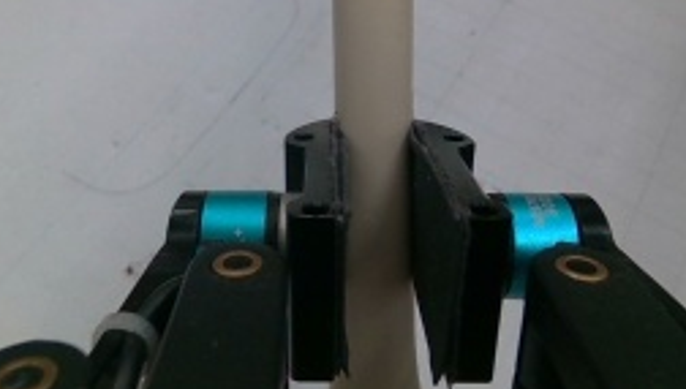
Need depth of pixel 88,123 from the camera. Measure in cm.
25 cm

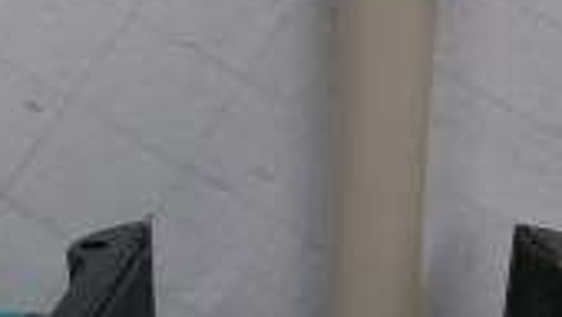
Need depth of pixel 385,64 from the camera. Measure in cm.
10 cm

